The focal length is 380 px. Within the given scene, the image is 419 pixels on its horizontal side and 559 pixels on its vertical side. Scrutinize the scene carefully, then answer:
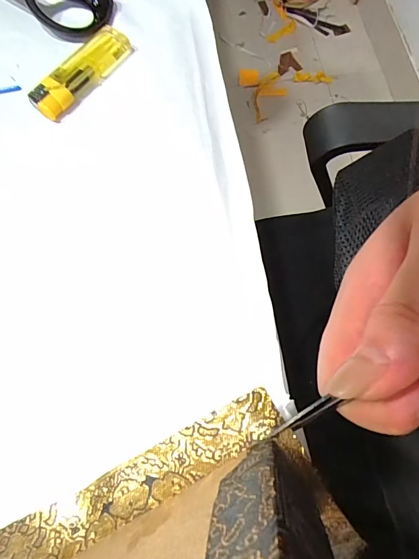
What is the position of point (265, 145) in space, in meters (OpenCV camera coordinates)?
(0.167, -0.398, 1.116)

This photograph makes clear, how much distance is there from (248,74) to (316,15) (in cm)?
33.5

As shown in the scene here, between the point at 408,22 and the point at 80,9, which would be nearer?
the point at 80,9

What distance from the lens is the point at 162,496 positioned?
0.133 metres

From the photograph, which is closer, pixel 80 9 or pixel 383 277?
pixel 383 277

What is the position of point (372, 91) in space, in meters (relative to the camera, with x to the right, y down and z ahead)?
(0.538, -0.622, 1.240)

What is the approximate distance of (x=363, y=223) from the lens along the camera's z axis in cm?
25.7

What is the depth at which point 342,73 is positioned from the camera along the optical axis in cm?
121.5

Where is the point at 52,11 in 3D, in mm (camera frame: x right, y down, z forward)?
(-111, -191, 267)

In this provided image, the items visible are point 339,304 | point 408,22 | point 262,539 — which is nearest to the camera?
point 262,539

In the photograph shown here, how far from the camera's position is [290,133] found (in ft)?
3.580

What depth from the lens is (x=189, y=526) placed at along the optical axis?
0.334 ft

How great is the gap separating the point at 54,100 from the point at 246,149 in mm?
969

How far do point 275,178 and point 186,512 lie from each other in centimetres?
109.7

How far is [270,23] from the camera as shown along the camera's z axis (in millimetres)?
1230

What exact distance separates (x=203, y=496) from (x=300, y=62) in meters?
1.353

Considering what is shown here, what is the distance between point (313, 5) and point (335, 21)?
10.9cm

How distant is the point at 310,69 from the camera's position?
46.47 inches

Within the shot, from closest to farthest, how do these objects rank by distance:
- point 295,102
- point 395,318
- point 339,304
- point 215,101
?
point 395,318, point 339,304, point 215,101, point 295,102

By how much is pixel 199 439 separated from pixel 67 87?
0.221 meters

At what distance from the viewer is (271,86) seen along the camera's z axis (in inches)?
44.93

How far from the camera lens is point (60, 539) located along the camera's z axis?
0.137 meters

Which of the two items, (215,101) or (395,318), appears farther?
(215,101)
